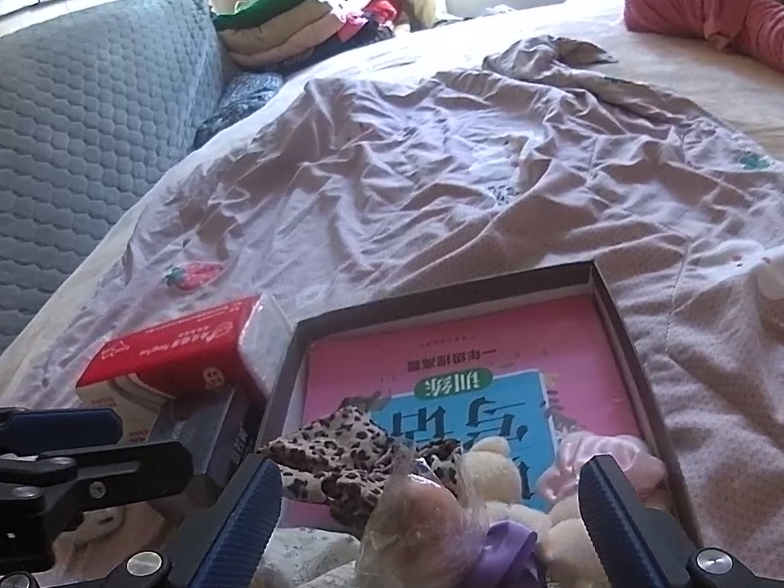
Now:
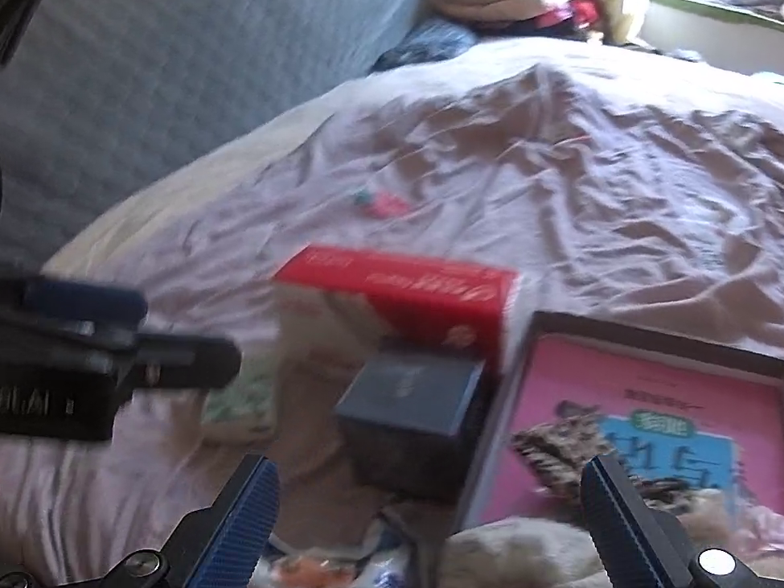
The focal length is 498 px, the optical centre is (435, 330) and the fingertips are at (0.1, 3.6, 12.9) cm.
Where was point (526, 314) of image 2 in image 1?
[288, 329]
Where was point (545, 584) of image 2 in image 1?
out of view
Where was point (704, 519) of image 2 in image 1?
[479, 474]
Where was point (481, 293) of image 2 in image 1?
[221, 329]
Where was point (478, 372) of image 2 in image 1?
[227, 406]
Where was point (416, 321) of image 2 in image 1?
[179, 378]
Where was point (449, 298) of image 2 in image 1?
[196, 346]
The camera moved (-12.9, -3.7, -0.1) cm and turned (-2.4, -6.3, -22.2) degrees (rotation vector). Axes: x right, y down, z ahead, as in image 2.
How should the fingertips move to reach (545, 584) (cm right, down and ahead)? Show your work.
In image 1: out of view, so can't triangulate
Estimated depth: about 19.2 cm
Right of the camera: about 4.8 cm
Down from the camera: about 11.0 cm
Offset = (right, down, depth) - fingertips = (4.8, 11.0, 19.2) - (0.1, 3.6, 12.9) = (4.7, 7.4, 6.3) cm
Between the fingers? no
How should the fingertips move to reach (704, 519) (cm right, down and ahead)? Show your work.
In image 1: (479, 474)
Lens distortion: too large to triangulate
Estimated depth: about 22.8 cm
Right of the camera: about 14.7 cm
Down from the camera: about 10.3 cm
Offset = (right, down, depth) - fingertips = (14.7, 10.3, 22.8) - (0.1, 3.6, 12.9) = (14.6, 6.7, 9.9) cm
Between the fingers? no
